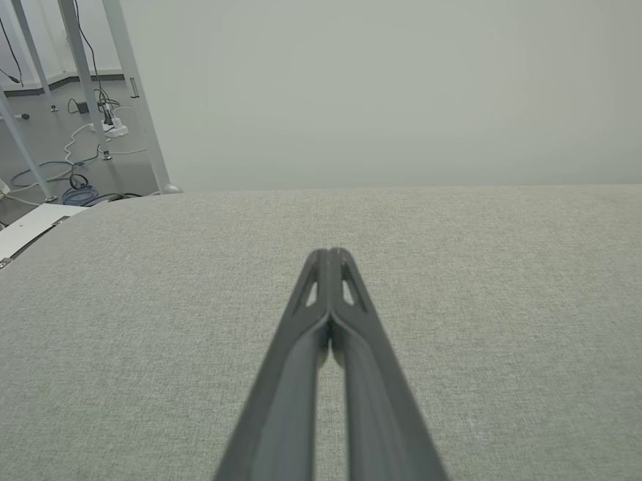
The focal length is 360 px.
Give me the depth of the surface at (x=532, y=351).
about 24.8cm
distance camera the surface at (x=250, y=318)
about 27.9cm
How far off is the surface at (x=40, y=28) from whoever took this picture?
about 234.4cm
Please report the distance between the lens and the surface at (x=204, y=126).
about 65.6cm
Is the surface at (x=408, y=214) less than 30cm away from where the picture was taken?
no
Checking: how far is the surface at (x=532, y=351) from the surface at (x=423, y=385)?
about 8.4cm
